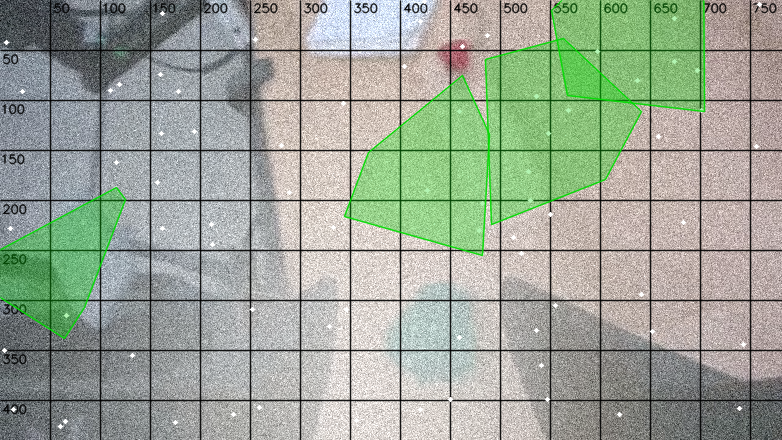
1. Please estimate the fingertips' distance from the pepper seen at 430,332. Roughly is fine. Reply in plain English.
roughly 11 cm
